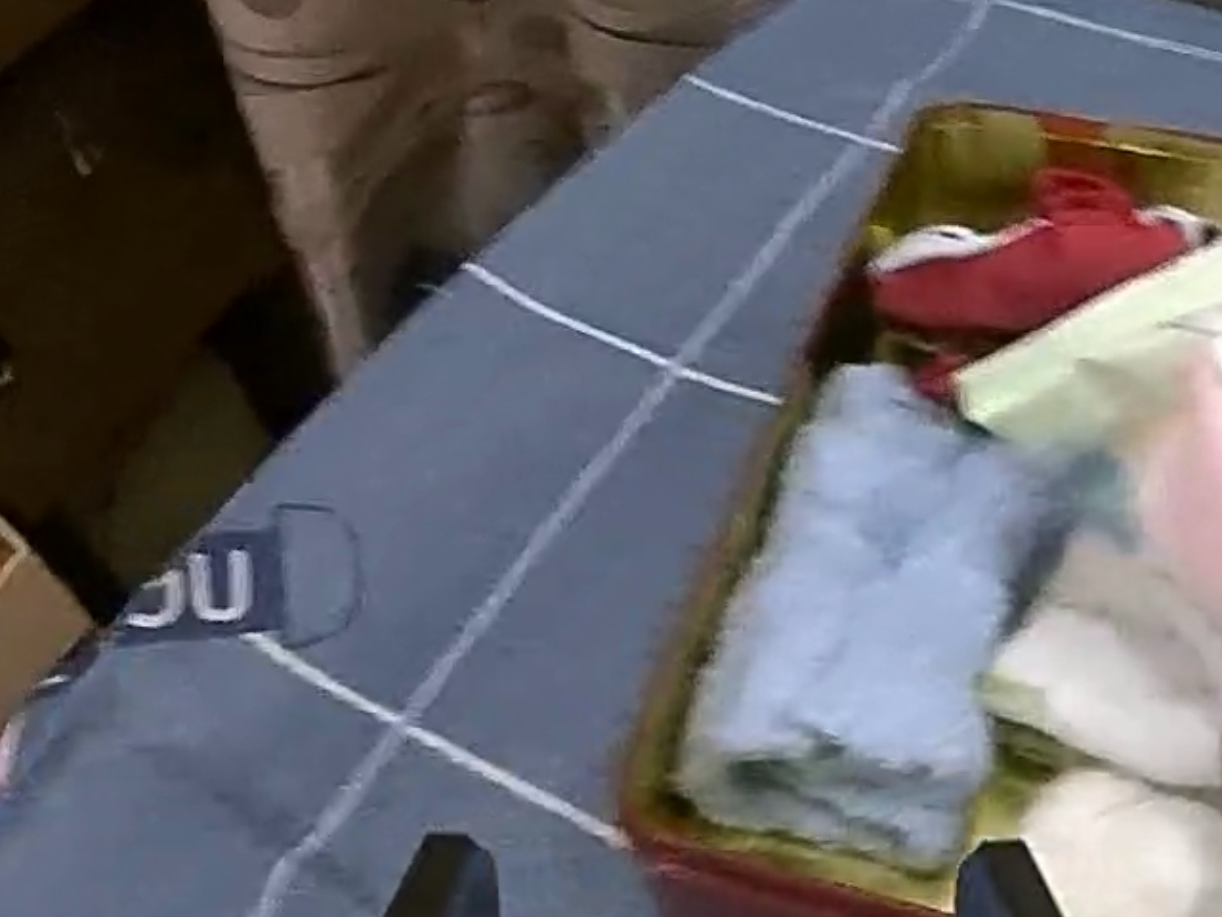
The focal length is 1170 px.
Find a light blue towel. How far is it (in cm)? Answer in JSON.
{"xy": [833, 709], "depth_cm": 20.7}
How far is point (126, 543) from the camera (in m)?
0.878
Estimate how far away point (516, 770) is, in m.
0.249
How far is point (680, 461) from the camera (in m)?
0.303
